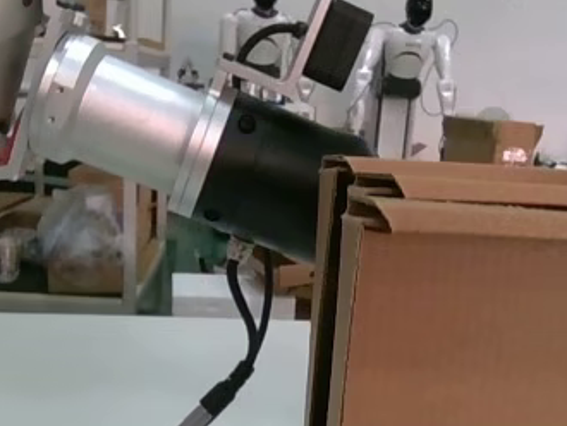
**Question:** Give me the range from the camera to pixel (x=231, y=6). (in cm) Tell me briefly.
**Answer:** It's 409 centimetres away.

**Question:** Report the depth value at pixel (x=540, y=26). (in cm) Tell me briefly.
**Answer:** Maybe 424 centimetres.

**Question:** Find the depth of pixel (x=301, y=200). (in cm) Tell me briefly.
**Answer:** It's about 35 centimetres away.

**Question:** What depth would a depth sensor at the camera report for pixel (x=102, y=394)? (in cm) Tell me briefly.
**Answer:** Approximately 58 centimetres.

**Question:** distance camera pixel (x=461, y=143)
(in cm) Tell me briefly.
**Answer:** 284 centimetres or so.

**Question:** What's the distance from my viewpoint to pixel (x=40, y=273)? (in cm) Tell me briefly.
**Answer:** Pixel (x=40, y=273) sits about 183 centimetres away.

